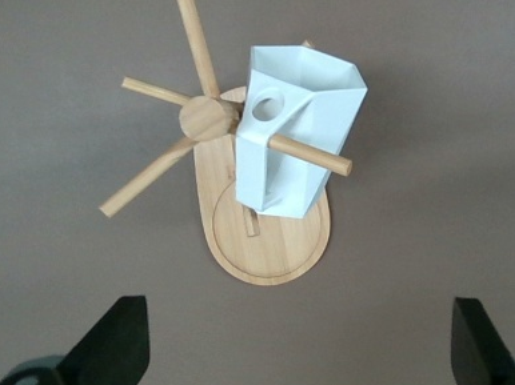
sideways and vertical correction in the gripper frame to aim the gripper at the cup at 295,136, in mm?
13 mm to the left, then 46 mm up

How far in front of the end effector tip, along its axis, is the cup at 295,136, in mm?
162 mm

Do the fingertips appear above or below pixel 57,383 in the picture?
Above

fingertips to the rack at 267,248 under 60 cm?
Yes

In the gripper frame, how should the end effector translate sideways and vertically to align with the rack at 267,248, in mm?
62 mm to the left, then 99 mm down

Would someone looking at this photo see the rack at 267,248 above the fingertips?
Yes

